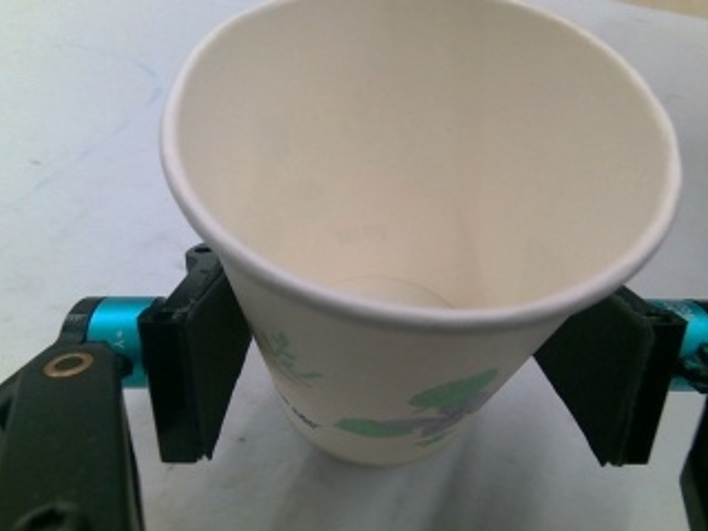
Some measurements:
Input: Estimate depth: the white paper cup at (x=419, y=167). Reply in plain English.
Output: The white paper cup at (x=419, y=167) sits about 3.8 in away.
Input: Say the depth of the surface at (x=622, y=496). Reply in plain English.
Output: Estimated at 4.3 in.
Input: Let me check the distance from the surface at (x=324, y=160) to the white paper cup at (x=419, y=167). Reply in plain English.
Output: Somewhere around 0.7 in.
Input: What distance separates the surface at (x=324, y=160) from the camera? Reply in plain English.
Output: 3.6 in, roughly.
Input: Assess if the surface at (x=594, y=479) is at a larger distance from the camera than the surface at (x=693, y=248).
Output: No.
Input: the surface at (x=248, y=492) or the surface at (x=682, y=237) nearer to camera
Reply in plain English.
Output: Pretty sure it's the surface at (x=248, y=492).
Input: Please report the distance between the lens and the surface at (x=228, y=472). Reply in plain English.
Output: Roughly 4.4 in from the viewpoint.
